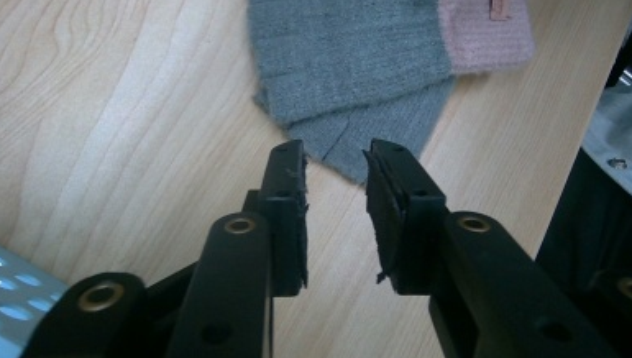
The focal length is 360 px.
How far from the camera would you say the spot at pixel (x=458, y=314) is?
Around 2.9 inches
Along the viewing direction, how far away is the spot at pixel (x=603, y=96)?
Around 10.6 inches
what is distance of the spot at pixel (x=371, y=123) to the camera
Around 7.6 inches
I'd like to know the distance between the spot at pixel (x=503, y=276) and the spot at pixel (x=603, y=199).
Around 9.3 inches
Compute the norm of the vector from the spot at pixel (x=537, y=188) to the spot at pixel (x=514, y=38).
Around 3.5 inches
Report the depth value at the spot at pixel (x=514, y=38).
Around 8.1 inches
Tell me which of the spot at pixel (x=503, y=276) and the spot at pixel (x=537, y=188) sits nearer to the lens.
The spot at pixel (x=503, y=276)
